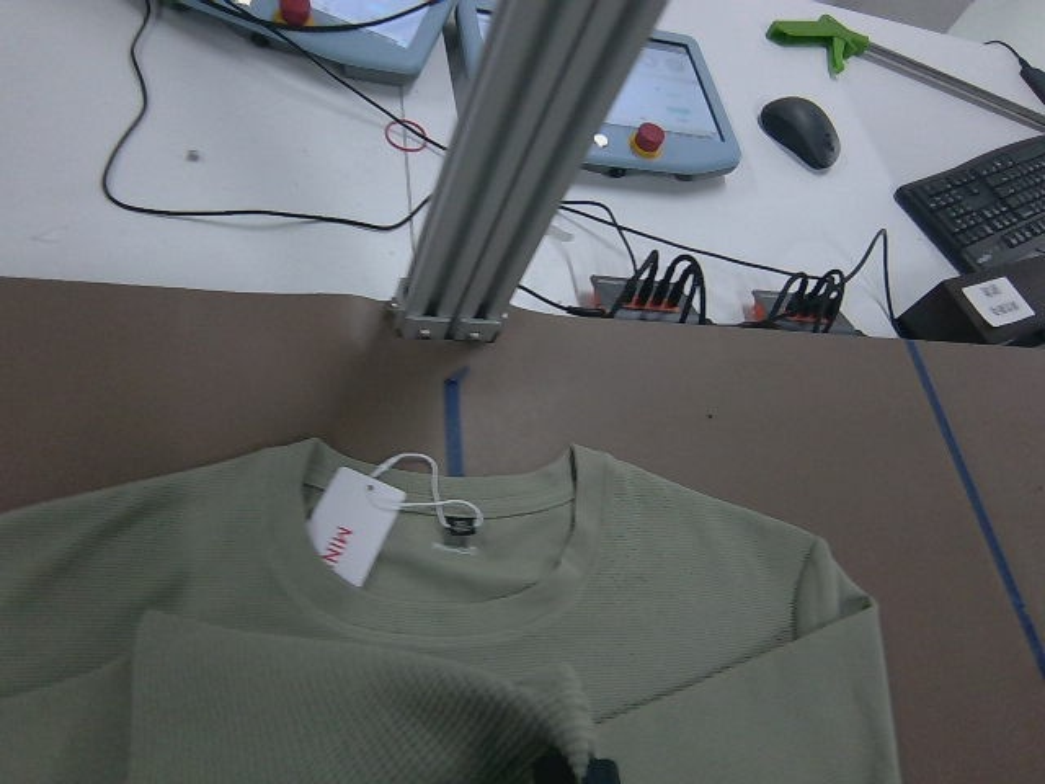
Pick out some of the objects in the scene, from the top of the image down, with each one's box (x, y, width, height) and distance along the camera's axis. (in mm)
tablet with red button: [457, 0, 283, 180]; 821 mm
aluminum profile post: [394, 0, 271, 341]; 336 mm
green bar clamp: [766, 15, 104, 60]; 1044 mm
black computer mouse: [759, 96, 82, 74]; 897 mm
black keyboard: [895, 136, 150, 137]; 945 mm
black box: [898, 256, 147, 90]; 760 mm
power strip: [591, 274, 108, 51]; 682 mm
power strip: [745, 289, 119, 47]; 737 mm

